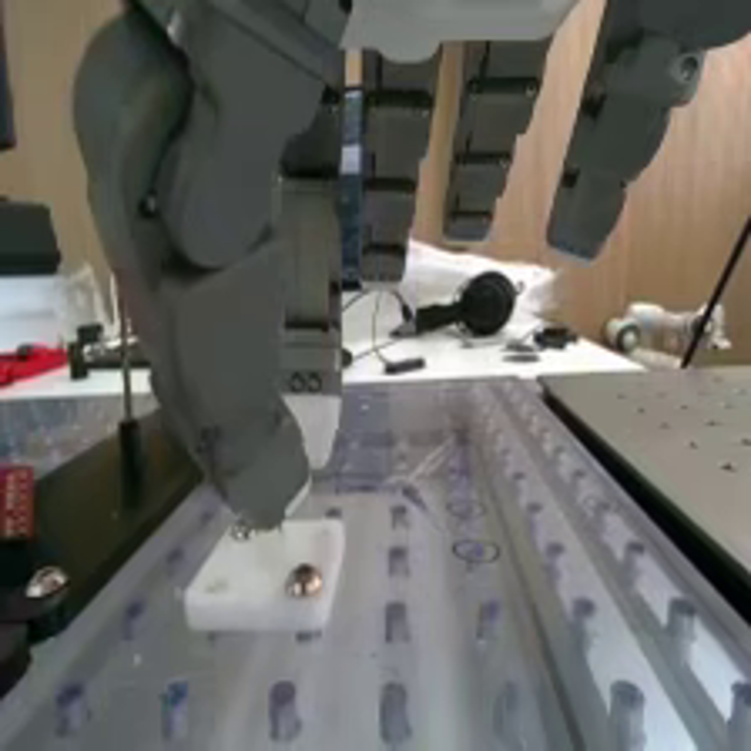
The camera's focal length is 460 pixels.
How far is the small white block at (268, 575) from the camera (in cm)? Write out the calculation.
Actual size ≈ 4.0 cm
Opposite edges: (194, 578), (335, 573)
Size in pixels = √((335 − 194)² + (578 − 573)²) = 141 px
Depth = focal length × actual size / size in pixels = 460 × 4.0 / 141 = 13.0 cm
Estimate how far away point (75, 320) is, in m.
1.103
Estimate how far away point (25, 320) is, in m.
1.156
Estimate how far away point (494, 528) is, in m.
0.160
